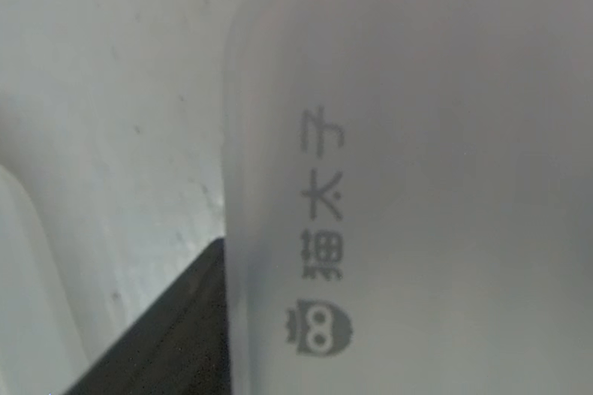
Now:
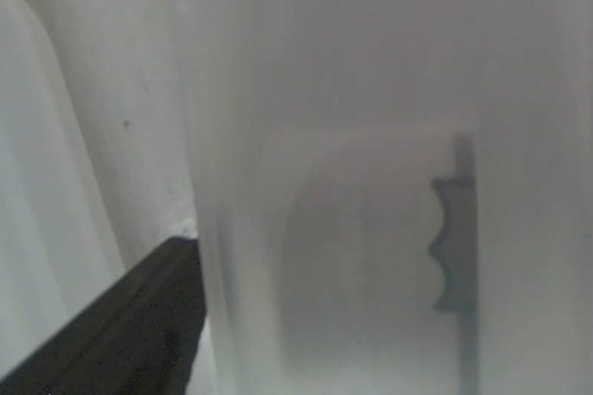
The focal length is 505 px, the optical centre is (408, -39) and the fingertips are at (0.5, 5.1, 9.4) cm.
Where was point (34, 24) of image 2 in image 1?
[18, 194]
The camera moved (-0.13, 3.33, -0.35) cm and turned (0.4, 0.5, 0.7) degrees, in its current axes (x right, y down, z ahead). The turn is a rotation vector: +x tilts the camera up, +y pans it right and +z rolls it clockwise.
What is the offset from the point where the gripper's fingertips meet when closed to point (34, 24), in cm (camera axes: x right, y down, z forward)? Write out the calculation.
Match in image 1: (18, 194)
Lens distortion: small
With the camera's turn undone = (18, 194) rotated by (-0.4, -0.5, -0.7) degrees = (13, 205)
Shift in y = 205 - 24 = 181 px
Pixels from centre = 205 - (-39) = 244 px
Depth = (focal length * move down - pixels from centre * move ahead) / shift = (505 * 3.33 - 244 * (-0.35)) / 181 = (1681.65 - (-85.4)) / 181 = 1767.05 / 181 = 9.8 cm
Right of the camera = (x - centre x) * depth / focal length = (34 - 408) * 9.8 / 505 = -7.3 cm
Down from the camera = (y - centre y) * depth / focal length = (24 - (-39)) * 9.8 / 505 = 1.2 cm
From the fingertips = (right, down, depth) - fingertips = (-7.3, 1.2, 9.8) - (0.5, 5.1, 9.4) = (-7.8, -3.9, 0.4) cm
Between the fingers? no
